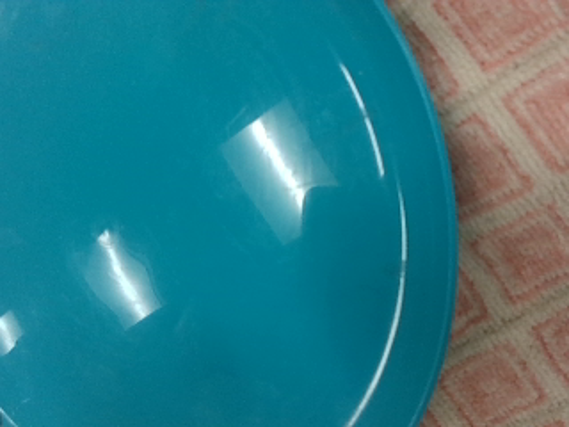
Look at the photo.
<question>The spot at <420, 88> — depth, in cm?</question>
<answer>10.1 cm</answer>
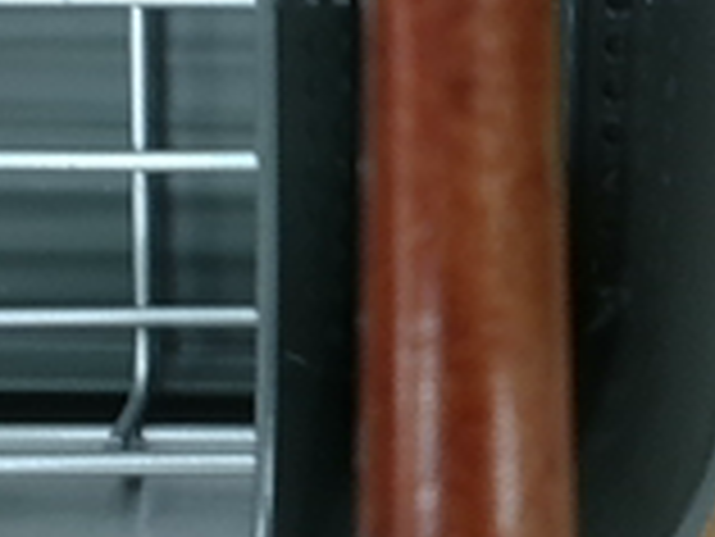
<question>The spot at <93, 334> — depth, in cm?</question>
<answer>27.6 cm</answer>
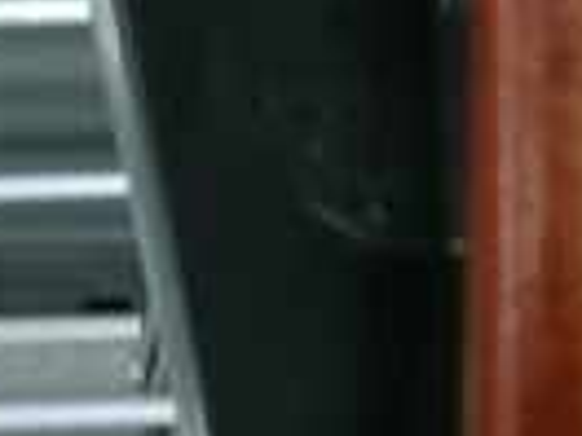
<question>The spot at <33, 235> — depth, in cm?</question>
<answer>23.6 cm</answer>
